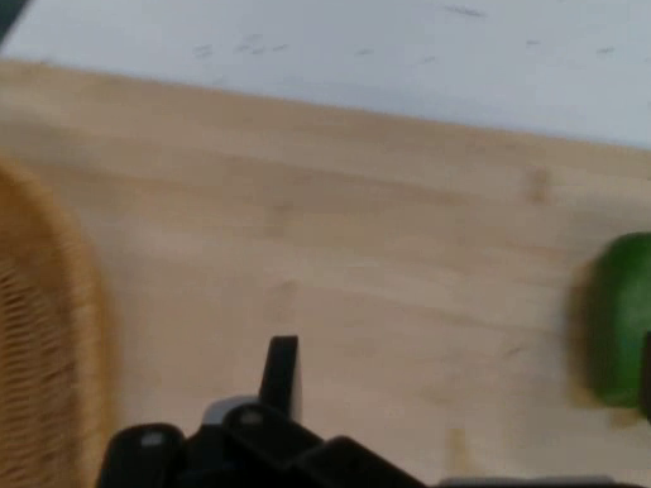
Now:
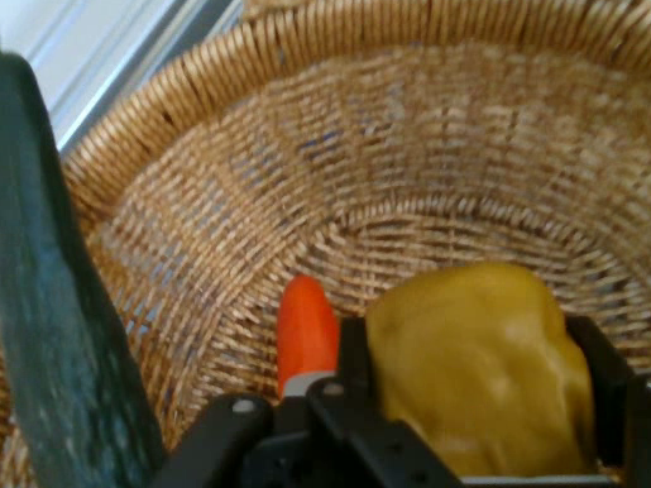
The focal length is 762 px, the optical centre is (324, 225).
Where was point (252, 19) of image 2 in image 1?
out of view
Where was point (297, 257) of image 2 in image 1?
out of view
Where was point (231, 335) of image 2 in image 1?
out of view
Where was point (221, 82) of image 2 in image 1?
out of view
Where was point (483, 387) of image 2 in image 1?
out of view
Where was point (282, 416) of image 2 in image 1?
on the gripper
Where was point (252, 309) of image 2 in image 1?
out of view
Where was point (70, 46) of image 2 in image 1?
out of view
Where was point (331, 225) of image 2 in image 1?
out of view
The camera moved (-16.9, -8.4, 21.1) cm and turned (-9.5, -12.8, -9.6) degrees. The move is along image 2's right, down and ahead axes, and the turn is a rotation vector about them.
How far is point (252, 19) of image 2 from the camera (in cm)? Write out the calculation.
Same point in image 1: out of view, so can't triangulate
Depth by eye ≈ 22.3 cm
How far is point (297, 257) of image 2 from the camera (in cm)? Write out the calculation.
Same point in image 1: out of view, so can't triangulate
Depth by eye ≈ 27.5 cm
